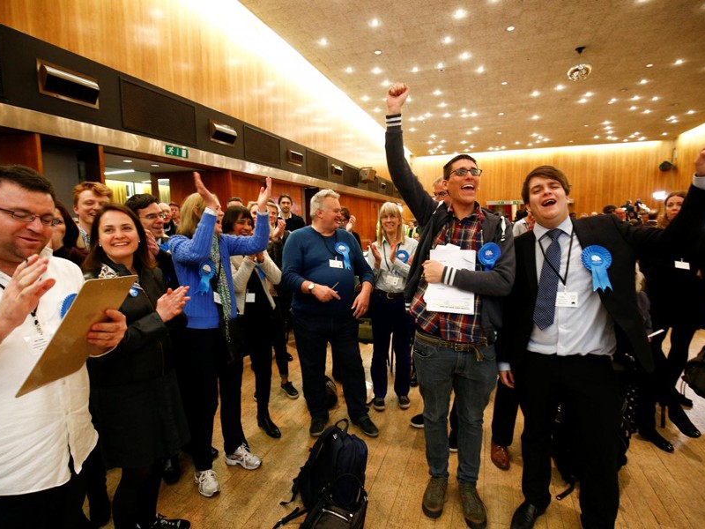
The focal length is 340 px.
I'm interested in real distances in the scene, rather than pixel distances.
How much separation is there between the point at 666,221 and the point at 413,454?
2751 mm

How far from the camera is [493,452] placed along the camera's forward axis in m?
2.38

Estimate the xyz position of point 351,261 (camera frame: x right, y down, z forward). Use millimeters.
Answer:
(-13, -25, 2744)

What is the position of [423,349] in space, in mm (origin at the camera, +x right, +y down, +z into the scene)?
(389, 468, 1892)

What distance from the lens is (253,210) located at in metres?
3.07

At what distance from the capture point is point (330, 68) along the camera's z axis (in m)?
8.13

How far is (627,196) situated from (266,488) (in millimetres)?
19267

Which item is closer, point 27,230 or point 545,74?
point 27,230

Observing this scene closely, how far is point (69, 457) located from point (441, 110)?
11.8m

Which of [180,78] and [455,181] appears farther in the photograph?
[180,78]

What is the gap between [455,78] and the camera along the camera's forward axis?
8457mm

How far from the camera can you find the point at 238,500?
79.6 inches

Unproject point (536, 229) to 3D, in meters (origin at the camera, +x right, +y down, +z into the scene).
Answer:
(0.95, -0.18, 1.79)

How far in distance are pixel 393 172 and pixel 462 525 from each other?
1949 mm

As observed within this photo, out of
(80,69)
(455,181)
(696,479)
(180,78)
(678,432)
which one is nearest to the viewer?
(455,181)

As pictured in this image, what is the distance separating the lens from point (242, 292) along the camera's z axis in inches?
106

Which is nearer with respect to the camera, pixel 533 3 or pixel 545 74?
pixel 533 3

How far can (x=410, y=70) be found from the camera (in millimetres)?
8058

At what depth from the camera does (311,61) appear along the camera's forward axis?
7816 mm

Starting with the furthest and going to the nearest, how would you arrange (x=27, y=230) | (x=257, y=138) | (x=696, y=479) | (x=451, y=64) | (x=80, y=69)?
(x=451, y=64) → (x=257, y=138) → (x=80, y=69) → (x=696, y=479) → (x=27, y=230)

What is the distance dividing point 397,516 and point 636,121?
15.5 m

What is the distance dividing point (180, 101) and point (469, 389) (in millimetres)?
5213

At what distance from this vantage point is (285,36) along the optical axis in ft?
21.9
